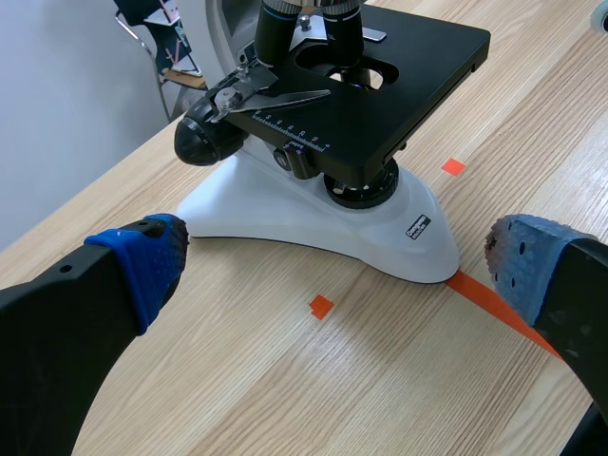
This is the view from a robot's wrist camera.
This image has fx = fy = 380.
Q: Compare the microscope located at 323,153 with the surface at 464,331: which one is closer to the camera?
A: microscope located at 323,153
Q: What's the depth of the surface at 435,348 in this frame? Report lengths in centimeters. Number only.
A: 31.1
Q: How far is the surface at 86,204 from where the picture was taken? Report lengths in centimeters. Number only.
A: 50.7
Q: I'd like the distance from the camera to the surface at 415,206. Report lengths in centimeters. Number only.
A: 32.0
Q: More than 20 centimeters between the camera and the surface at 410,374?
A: yes
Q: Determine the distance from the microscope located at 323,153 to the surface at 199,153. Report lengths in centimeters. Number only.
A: 15.2
